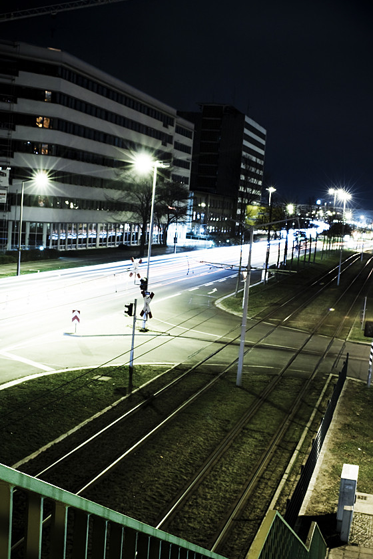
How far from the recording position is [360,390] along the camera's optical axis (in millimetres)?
23221

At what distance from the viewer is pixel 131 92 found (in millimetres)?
76898

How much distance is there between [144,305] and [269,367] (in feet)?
21.1

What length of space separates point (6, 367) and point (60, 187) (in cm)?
4551

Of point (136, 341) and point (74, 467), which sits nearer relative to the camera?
point (74, 467)

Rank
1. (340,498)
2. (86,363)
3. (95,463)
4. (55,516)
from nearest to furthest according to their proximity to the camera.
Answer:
(55,516)
(340,498)
(95,463)
(86,363)

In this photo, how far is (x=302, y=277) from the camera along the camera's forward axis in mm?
63788

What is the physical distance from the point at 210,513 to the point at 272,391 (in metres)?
9.72

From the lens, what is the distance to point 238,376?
870 inches

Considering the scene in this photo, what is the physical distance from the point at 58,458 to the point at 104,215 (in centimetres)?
6123

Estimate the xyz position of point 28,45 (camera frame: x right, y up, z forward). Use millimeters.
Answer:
(-15861, 23449, 59268)

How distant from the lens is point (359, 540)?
39.0 ft

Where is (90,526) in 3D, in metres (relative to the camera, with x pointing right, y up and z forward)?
(-1.77, -4.55, 10.60)

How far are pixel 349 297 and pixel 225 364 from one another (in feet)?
97.5

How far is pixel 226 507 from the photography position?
1301 centimetres

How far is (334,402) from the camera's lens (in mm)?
19640

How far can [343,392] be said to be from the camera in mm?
22766

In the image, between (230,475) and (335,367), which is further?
(335,367)

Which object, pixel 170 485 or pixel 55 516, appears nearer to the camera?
pixel 55 516

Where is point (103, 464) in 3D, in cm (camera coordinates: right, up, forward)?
(-203, -454, 1418)

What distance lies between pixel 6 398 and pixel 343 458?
10125mm

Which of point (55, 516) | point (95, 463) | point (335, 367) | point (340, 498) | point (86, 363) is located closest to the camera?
point (55, 516)

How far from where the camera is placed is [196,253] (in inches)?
3062
